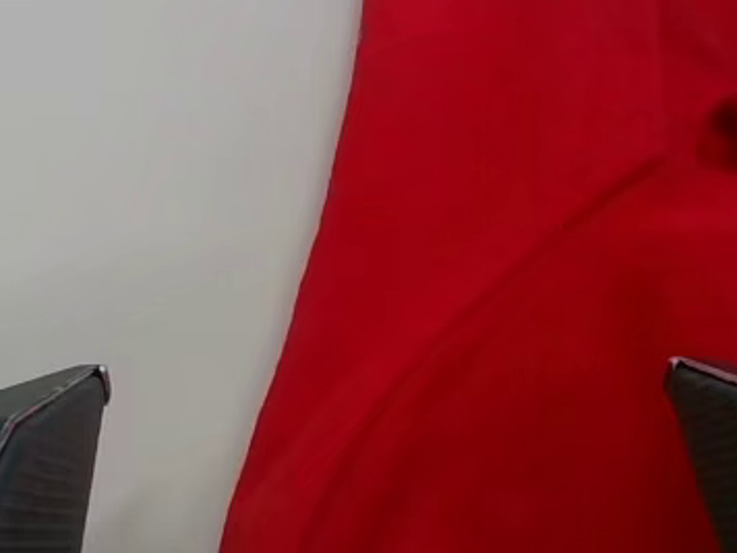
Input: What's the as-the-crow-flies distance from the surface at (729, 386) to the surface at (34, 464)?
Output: 7.1cm.
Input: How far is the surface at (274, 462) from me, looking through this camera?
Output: 10.3cm.
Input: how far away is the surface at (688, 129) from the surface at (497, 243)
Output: 4.5cm.
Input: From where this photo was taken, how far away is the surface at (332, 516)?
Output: 9.8cm.
